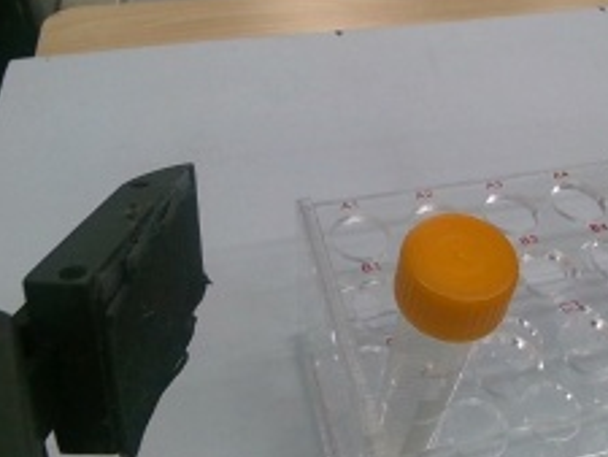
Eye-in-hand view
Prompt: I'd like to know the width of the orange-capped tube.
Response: approx. 2.0 centimetres

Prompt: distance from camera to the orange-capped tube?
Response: approx. 9.8 centimetres

